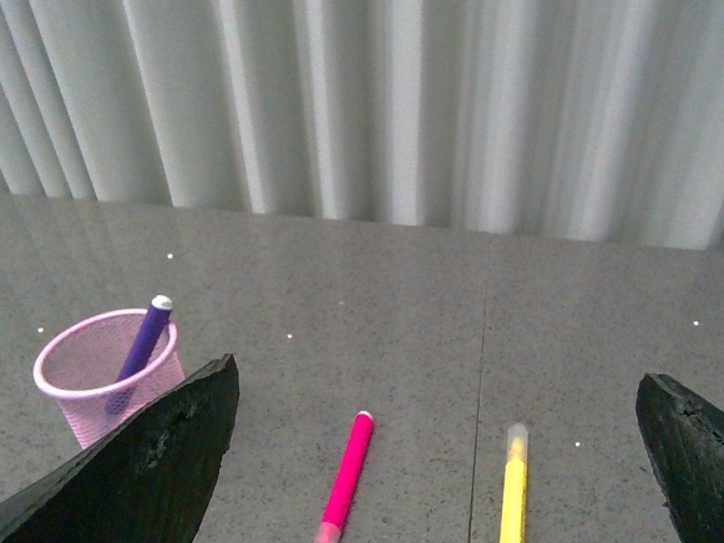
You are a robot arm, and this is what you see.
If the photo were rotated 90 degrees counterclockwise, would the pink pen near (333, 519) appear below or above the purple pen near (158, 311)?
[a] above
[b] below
[a] above
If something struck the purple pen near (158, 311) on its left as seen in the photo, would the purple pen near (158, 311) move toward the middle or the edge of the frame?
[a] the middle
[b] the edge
[a] the middle
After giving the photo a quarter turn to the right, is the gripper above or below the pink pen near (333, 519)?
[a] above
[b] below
[b] below
